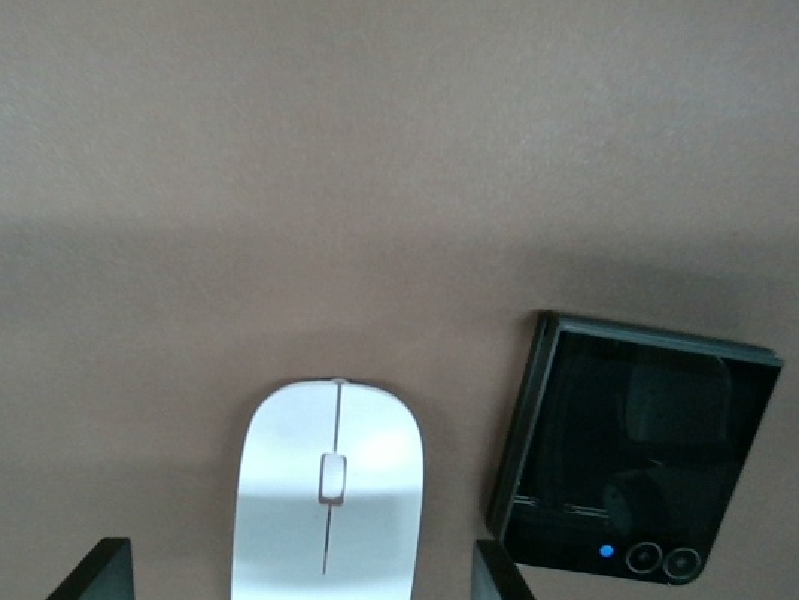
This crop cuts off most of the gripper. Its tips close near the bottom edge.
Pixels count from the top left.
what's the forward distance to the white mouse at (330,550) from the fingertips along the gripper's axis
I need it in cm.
1.5 cm
